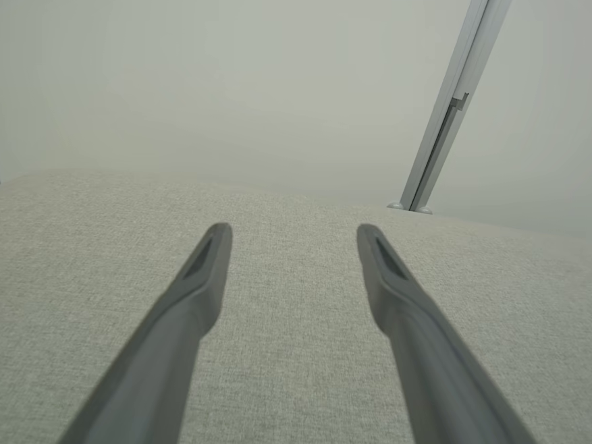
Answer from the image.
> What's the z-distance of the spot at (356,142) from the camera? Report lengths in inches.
28.2 in.
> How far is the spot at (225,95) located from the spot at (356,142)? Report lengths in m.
0.295 m.
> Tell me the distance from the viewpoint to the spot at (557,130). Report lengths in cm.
68.0 cm.
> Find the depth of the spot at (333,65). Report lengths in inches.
25.2 in.
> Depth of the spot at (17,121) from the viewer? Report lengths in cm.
73.3 cm.
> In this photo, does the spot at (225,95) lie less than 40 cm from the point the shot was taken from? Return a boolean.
False
